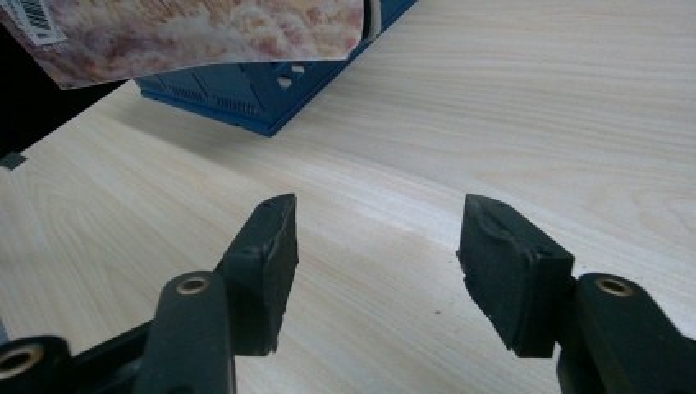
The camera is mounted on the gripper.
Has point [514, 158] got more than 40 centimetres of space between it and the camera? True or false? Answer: false
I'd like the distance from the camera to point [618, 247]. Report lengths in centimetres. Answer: 16.2 centimetres
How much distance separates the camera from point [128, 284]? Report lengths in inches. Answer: 9.1 inches
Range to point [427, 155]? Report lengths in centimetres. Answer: 23.5 centimetres
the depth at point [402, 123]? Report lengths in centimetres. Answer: 26.3 centimetres
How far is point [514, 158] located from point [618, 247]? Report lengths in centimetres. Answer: 7.2 centimetres
